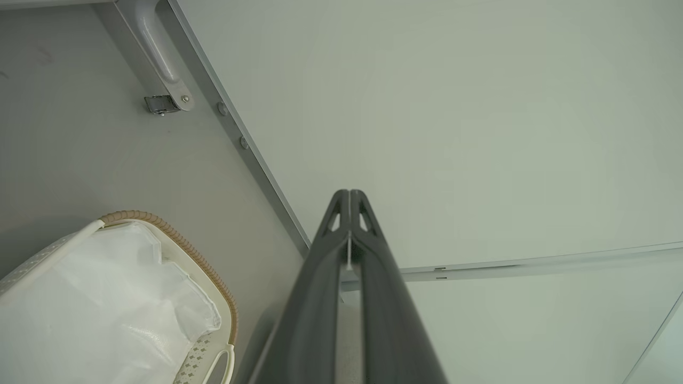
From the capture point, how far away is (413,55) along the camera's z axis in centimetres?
50.8

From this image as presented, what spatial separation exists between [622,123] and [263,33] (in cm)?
73.9

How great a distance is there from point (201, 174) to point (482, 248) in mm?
791

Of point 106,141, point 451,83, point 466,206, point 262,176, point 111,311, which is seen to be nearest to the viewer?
point 111,311

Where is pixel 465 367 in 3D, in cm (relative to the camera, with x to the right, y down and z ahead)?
(57.1, 85.6, 116.1)

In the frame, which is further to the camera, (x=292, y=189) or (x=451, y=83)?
(x=292, y=189)

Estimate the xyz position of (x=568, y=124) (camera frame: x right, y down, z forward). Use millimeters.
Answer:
(458, -117, 509)

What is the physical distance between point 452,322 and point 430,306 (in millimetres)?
127

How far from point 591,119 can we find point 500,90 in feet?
0.615

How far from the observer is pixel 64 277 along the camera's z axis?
11.86 inches

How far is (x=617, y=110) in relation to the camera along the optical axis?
1.540 feet

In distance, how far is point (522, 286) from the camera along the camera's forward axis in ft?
2.675

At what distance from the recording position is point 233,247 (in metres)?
0.656

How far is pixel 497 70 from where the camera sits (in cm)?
48.7

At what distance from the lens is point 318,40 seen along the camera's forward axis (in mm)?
523

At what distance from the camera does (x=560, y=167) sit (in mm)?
562

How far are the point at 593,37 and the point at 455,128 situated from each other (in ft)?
0.883

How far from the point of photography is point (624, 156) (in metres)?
0.513

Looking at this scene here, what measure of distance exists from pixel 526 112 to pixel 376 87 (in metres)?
0.309

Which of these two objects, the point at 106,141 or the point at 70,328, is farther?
the point at 106,141

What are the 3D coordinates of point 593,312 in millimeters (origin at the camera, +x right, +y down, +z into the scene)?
(838, 434, 816)

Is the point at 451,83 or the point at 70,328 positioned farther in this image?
the point at 451,83

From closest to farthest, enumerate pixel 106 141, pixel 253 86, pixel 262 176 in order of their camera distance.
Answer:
pixel 106 141 < pixel 253 86 < pixel 262 176
